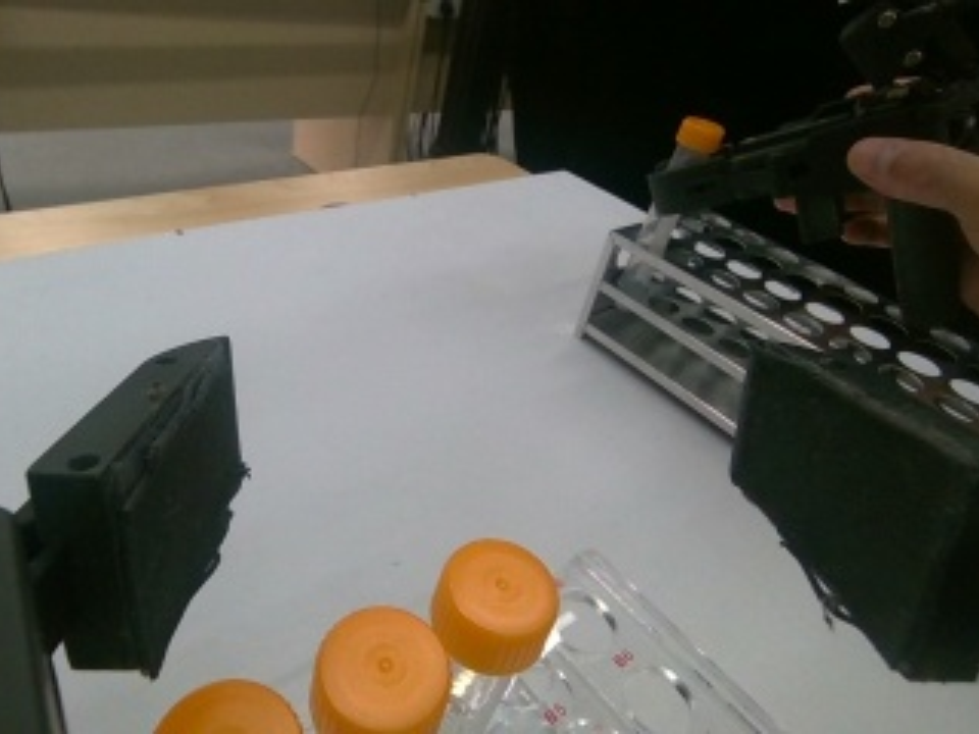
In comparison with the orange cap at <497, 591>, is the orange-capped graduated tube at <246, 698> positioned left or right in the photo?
left
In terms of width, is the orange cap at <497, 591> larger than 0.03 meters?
no
